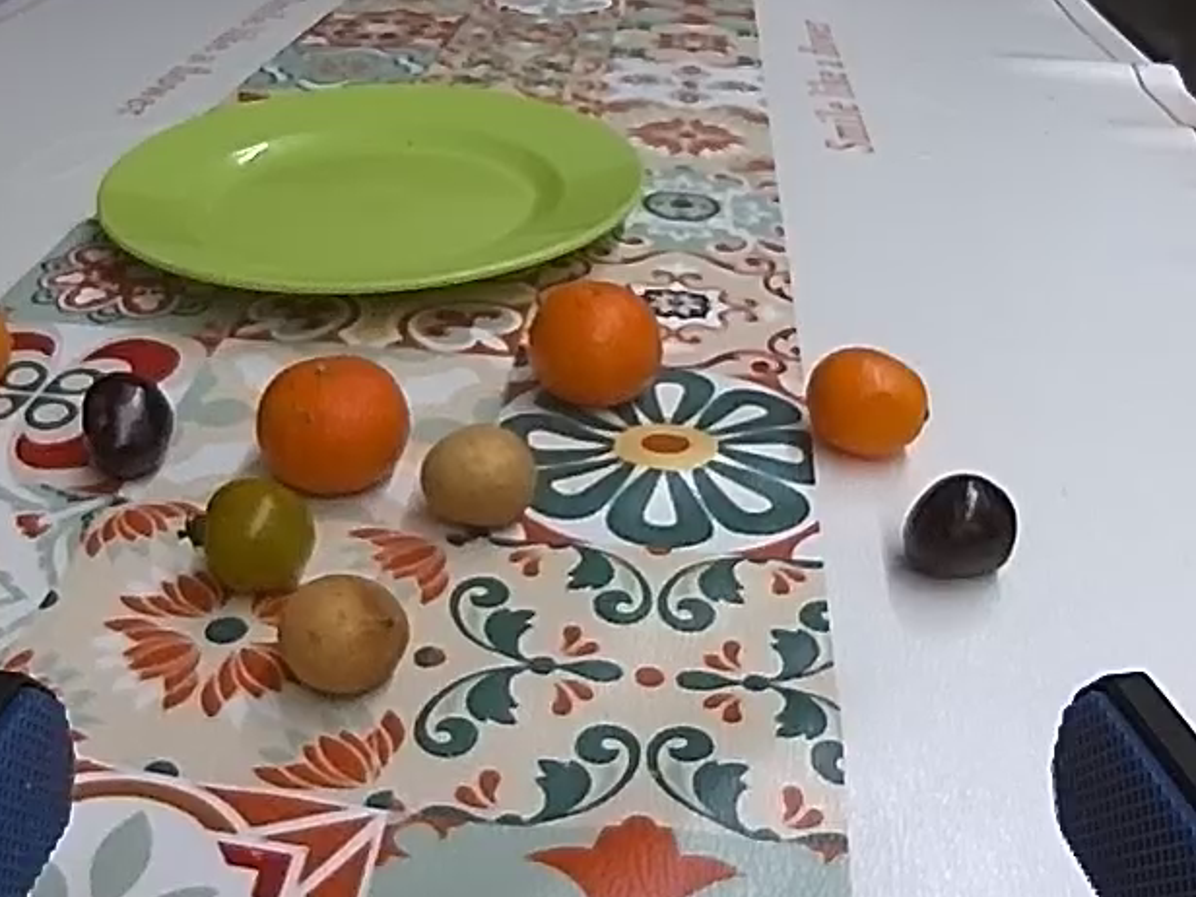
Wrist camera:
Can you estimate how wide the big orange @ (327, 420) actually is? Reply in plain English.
The big orange @ (327, 420): about 40 millimetres.
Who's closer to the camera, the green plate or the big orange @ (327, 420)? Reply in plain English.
It's the big orange.
